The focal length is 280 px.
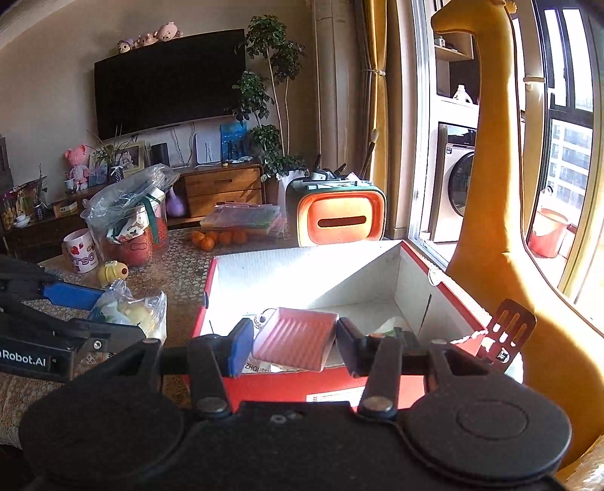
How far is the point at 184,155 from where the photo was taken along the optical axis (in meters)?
1.93

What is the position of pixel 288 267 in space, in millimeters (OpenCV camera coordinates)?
(-11, 13, 394)

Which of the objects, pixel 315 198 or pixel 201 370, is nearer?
pixel 201 370

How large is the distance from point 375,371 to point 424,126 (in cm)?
170.7

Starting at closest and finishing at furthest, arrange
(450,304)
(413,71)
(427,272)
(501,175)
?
(450,304)
(427,272)
(501,175)
(413,71)

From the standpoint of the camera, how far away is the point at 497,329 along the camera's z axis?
268 millimetres

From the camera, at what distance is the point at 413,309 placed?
36.4 cm

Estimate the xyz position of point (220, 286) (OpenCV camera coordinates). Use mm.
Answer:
(-109, 40, 393)

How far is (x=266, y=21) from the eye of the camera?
126.0cm

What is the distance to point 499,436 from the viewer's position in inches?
1.41

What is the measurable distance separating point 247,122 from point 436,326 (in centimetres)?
192.9

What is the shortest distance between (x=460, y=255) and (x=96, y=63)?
2554mm

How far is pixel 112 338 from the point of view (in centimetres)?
12.0

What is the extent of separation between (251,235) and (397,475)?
64.5cm

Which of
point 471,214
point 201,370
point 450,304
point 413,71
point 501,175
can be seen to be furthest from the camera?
point 413,71

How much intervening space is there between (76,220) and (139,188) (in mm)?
1677

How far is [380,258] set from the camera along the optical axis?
0.40 metres

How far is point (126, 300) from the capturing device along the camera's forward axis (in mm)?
155

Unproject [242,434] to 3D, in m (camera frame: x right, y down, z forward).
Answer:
(-0.010, 0.033, 0.045)

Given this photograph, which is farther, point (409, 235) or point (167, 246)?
point (409, 235)

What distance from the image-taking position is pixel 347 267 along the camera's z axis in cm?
40.4

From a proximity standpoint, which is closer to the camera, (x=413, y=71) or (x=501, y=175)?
(x=501, y=175)

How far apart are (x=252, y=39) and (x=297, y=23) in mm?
354
